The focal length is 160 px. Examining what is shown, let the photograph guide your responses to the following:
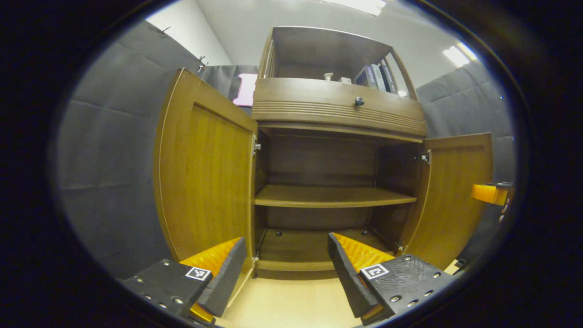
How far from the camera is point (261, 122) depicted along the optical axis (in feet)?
1.294

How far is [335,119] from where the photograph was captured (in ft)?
1.267

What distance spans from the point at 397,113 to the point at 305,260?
68.7 centimetres

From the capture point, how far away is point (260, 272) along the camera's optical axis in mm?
435

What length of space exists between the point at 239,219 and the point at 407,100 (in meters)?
0.670

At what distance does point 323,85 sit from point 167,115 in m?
0.412

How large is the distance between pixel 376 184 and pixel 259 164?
2.013ft

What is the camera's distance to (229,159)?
0.268 m

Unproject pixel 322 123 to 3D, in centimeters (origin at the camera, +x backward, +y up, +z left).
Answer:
(-39.2, 12.1, -8.2)

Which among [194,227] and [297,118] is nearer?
[194,227]

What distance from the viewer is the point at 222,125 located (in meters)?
0.226

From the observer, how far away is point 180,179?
0.139 metres

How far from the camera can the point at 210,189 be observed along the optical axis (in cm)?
20.7

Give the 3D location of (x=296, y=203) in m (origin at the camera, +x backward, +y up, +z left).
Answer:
(-0.421, -0.126, -0.014)

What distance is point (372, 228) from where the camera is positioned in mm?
714

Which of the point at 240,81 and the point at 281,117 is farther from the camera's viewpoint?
the point at 240,81

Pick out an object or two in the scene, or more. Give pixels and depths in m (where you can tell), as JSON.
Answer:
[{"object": "pale floor", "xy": [290, 307]}, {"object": "bare bottom board", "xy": [310, 244], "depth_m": 0.623}, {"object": "wooden shoe cabinet", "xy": [333, 116], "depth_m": 0.387}, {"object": "dark knob", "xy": [359, 101], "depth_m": 0.371}]

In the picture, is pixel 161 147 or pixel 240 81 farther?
pixel 240 81
